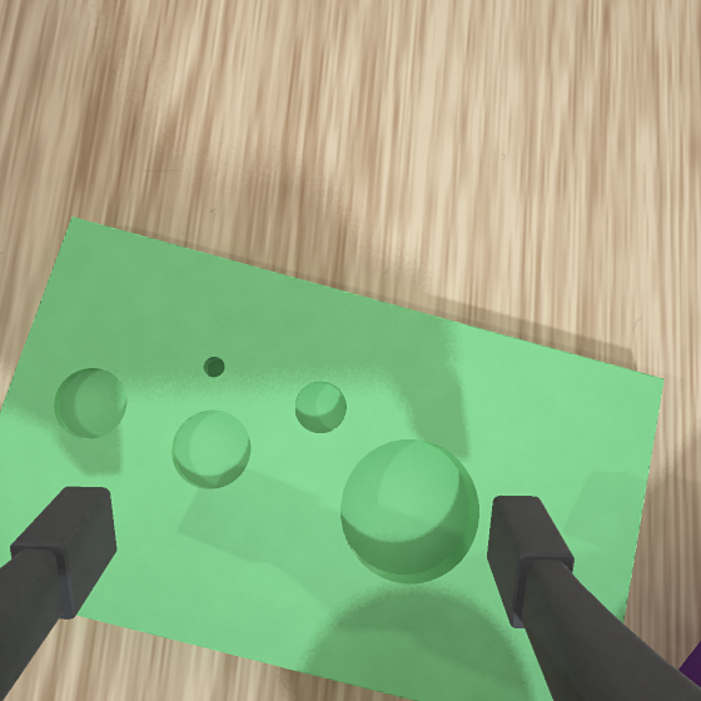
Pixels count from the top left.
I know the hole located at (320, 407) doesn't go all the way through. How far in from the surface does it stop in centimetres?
Roughly 0.6 cm
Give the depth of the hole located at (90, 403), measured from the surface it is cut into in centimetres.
Roughly 0.4 cm
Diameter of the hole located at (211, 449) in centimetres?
Roughly 2.2 cm
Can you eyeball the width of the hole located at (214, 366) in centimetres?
Roughly 0.6 cm
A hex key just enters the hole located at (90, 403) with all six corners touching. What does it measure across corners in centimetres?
Roughly 1.9 cm
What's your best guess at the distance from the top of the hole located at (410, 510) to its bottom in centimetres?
Roughly 1.0 cm
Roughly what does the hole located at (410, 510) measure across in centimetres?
Roughly 3.9 cm
